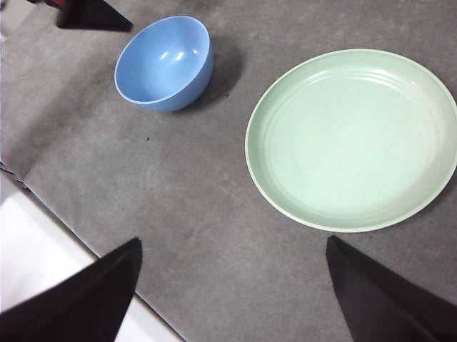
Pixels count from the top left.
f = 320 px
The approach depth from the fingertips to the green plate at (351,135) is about 22.3 centimetres.
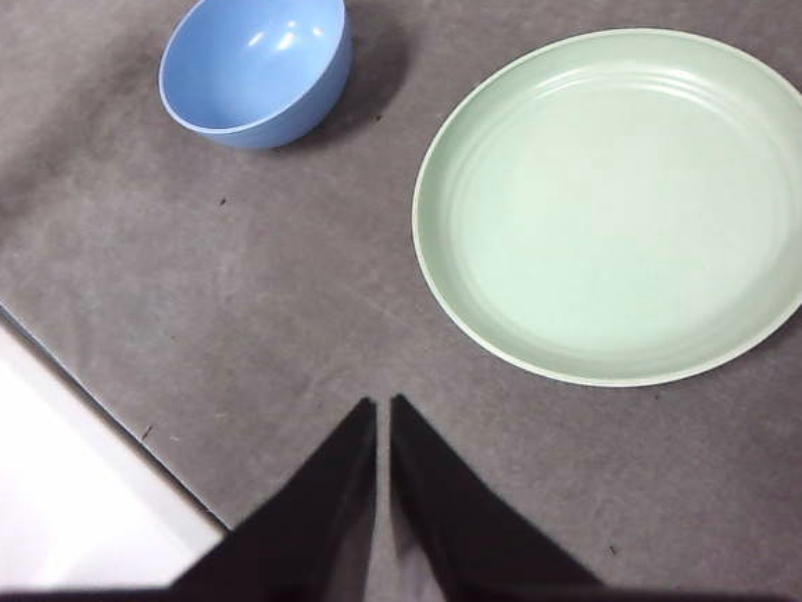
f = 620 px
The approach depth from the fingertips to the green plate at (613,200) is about 22.2 centimetres.
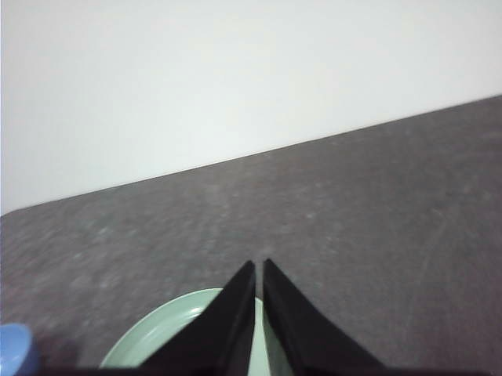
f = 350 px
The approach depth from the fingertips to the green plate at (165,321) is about 22.8 centimetres.
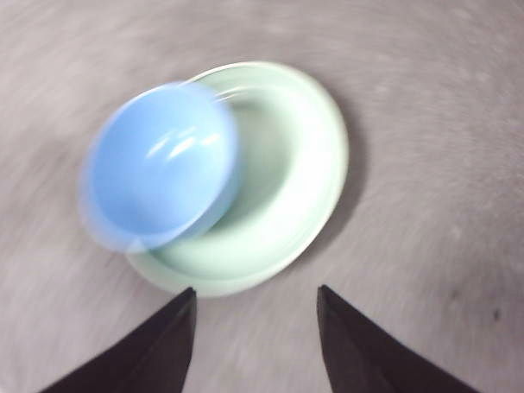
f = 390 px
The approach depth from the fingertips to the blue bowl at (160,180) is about 23.0 centimetres.
